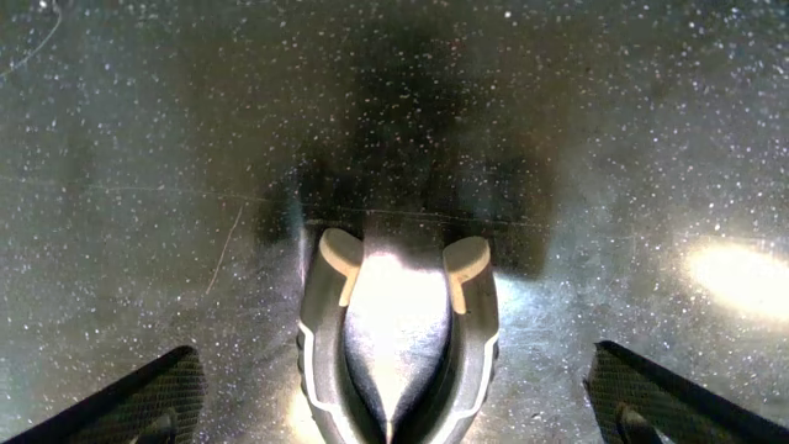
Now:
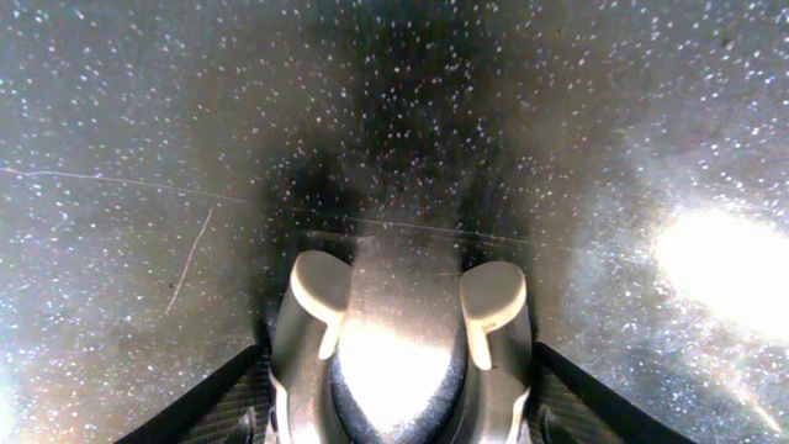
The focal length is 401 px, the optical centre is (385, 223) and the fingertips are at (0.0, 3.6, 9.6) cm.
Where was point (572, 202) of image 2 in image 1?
[503, 187]
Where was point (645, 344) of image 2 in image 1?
[579, 298]
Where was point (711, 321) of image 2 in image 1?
[627, 276]
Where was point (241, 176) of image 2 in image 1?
[262, 182]
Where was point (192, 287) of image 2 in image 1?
[227, 270]
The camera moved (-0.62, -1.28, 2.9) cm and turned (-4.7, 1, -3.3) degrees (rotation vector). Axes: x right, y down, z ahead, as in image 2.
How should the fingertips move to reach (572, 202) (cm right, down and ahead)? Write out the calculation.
In image 1: (503, 187)
Lens distortion: small
Without the rotation = (503, 187) rotated by (4.7, -1, 3.3) degrees = (499, 161)
Parallax in x = 499 − 572 = -73 px
Pixels from centre = 499 − 385 = 114 px
Depth = (focal length × move right − pixels from centre × move ahead) ÷ parallax = (401 × (-0.62) − 114 × 2.9) ÷ (-73) = (-248.62 − 330.6) ÷ (-73) = -579.22 ÷ (-73) = 7.9 cm
Right of the camera = (x − centre x) × depth ÷ focal length = (572 − 385) × 7.9 ÷ 401 = 3.7 cm
Down from the camera = (y − centre y) × depth ÷ focal length = (202 − 223) × 7.9 ÷ 401 = -0.4 cm
Offset = (right, down, depth) − fingertips = (3.7, -0.4, 7.9) − (0.0, 3.6, 9.6) = (3.7, -4.0, -1.7) cm
If I closed now, would that point be between the fingertips? no
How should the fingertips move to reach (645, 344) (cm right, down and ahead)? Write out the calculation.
In image 1: (579, 298)
Lens distortion: small
Without the rotation = (579, 298) rotated by (4.7, -1, 3.3) degrees = (564, 275)
Parallax in x = 564 − 645 = -81 px
Pixels from centre = 564 − 385 = 179 px
Depth = (focal length × move right − pixels from centre × move ahead) ÷ parallax = (401 × (-0.62) − 179 × 2.9) ÷ (-81) = (-248.62 − 519.1) ÷ (-81) = -767.72 ÷ (-81) = 9.5 cm
Right of the camera = (x − centre x) × depth ÷ focal length = (645 − 385) × 9.5 ÷ 401 = 6.2 cm
Down from the camera = (y − centre y) × depth ÷ focal length = (344 − 223) × 9.5 ÷ 401 = 2.9 cm
Offset = (right, down, depth) − fingertips = (6.2, 2.9, 9.5) − (0.0, 3.6, 9.6) = (6.2, -0.7, -0.1) cm
If I closed now, would that point be between the fingertips? no
